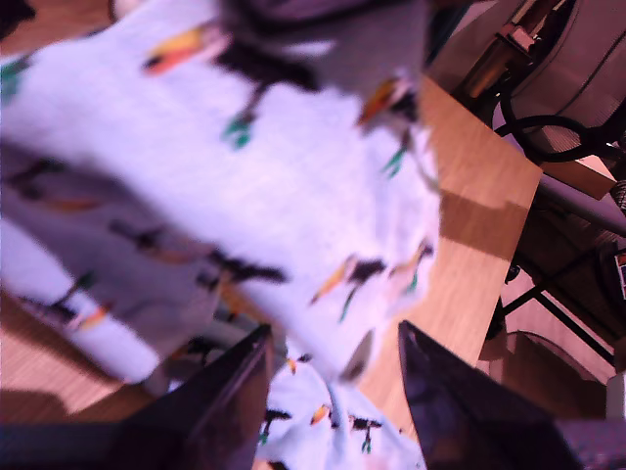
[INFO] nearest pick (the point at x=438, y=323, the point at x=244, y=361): The point at x=244, y=361
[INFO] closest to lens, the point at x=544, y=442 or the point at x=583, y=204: The point at x=544, y=442
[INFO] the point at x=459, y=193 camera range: 489 mm
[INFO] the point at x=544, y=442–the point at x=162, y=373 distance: 200 mm
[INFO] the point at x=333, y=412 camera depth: 235 mm
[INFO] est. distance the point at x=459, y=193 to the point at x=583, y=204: 938 mm
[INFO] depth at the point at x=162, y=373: 223 mm
